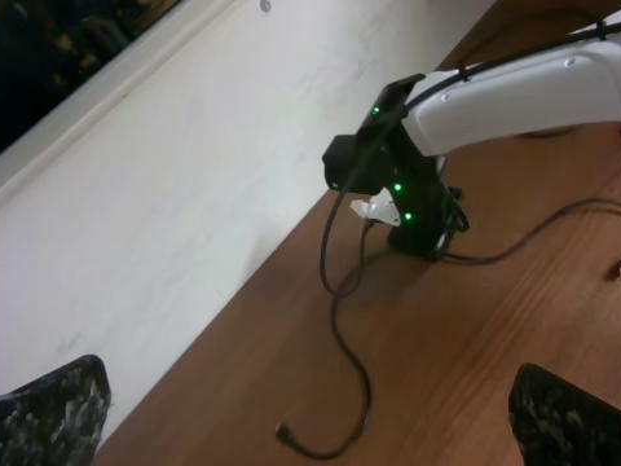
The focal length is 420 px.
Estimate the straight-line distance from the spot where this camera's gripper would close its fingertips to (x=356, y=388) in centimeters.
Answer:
49.2

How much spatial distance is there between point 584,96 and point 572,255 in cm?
31.7

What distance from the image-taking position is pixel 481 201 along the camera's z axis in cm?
64.8

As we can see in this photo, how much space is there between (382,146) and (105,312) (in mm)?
460

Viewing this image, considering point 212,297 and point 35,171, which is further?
point 212,297

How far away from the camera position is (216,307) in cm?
73.6

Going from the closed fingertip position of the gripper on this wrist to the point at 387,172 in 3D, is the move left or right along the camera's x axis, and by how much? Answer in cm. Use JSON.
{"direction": "right", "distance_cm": 7.9}

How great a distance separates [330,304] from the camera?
651mm

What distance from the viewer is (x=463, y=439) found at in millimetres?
463

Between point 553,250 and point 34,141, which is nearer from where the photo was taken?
point 34,141

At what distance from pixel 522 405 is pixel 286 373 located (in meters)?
0.551

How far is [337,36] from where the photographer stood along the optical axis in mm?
709

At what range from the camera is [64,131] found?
1.638 feet

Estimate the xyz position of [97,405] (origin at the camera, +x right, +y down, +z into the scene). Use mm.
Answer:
(-45, 37, 90)

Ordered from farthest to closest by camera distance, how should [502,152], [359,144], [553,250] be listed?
[502,152], [553,250], [359,144]

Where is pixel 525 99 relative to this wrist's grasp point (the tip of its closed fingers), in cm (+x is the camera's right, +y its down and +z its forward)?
(16.1, -13.5, 21.6)

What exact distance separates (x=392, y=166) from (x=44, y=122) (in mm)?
423

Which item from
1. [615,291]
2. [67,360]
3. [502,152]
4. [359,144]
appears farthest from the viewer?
[502,152]

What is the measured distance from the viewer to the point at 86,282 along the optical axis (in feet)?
1.876

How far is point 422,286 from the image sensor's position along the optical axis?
602 millimetres

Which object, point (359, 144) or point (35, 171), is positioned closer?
point (359, 144)

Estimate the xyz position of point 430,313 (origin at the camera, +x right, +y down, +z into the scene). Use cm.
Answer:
(16.4, 11.1, 57.2)

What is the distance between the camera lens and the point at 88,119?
1.668ft

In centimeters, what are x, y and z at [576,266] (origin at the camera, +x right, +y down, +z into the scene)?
(33.9, 4.2, 52.5)

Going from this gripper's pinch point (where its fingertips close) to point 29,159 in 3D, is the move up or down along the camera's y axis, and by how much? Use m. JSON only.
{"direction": "up", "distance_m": 0.118}

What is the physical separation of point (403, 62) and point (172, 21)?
18.37 inches

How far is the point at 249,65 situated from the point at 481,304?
1.547 ft
